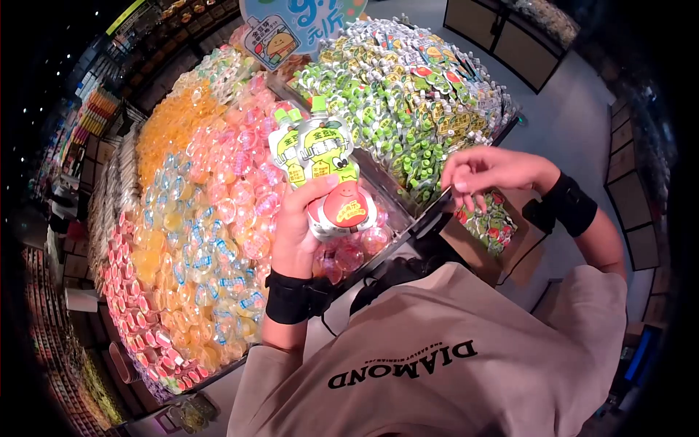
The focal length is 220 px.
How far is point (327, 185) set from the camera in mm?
248

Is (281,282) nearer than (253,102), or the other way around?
(281,282)

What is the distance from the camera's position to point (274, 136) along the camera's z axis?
254 millimetres

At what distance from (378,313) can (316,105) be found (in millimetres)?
360

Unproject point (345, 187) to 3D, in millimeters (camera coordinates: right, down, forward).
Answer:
(3, -35, 250)

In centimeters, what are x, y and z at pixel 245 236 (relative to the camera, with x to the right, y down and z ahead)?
(-25.2, 4.5, 54.6)

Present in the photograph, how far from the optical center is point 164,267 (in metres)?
0.55

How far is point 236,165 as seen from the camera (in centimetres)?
58.9

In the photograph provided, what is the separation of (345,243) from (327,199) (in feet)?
1.20

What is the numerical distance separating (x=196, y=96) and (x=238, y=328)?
100.9cm

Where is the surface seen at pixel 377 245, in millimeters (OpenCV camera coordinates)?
(97, 72, 610)

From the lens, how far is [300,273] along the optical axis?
12.37 inches

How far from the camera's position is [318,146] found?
23.9 centimetres

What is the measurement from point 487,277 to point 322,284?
638mm

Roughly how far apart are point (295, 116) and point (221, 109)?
72.1 centimetres

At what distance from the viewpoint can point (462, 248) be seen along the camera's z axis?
2.302 ft

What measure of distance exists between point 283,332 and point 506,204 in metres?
0.96

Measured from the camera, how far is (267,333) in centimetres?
34.1

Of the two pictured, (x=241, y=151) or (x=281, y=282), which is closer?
(x=281, y=282)

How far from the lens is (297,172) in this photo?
255 millimetres
